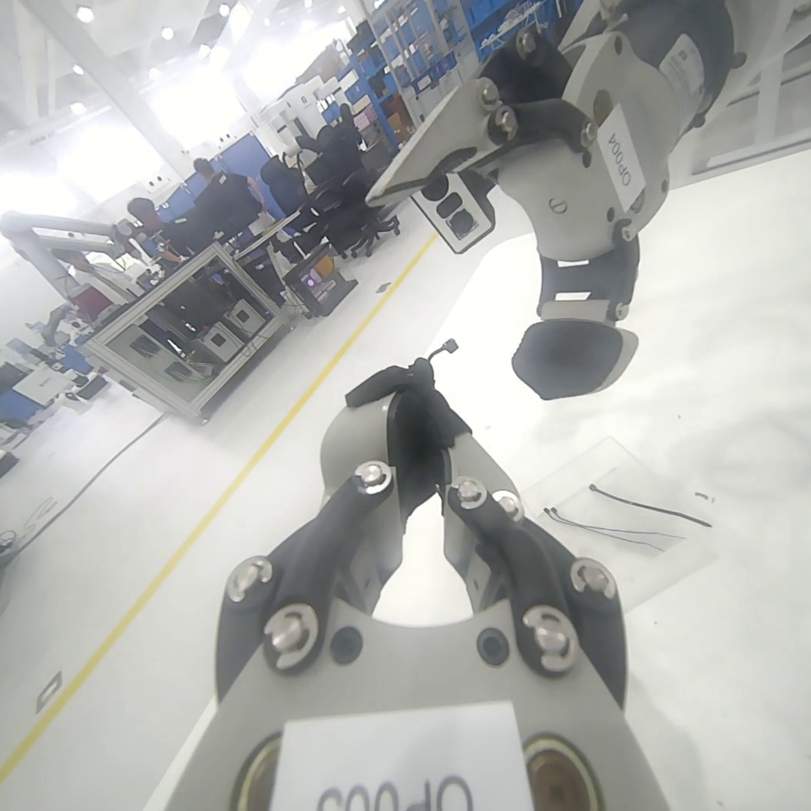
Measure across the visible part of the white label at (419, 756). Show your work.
Physical span ≈ 3.3 cm
Endpoints: (280, 756), (522, 756)
Span in pixels = 522 - 280 = 242 px
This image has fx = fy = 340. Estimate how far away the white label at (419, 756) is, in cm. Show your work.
Distance from the camera = focal length · physical span / span in pixels = 340 · 3.3 / 242 = 4.6 cm
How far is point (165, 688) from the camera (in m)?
1.303
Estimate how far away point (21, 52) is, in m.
3.924
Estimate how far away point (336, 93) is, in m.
4.080
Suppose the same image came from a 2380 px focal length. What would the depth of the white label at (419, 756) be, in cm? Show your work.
Distance from the camera = focal length · physical span / span in pixels = 2380 · 3.3 / 242 = 32.5 cm
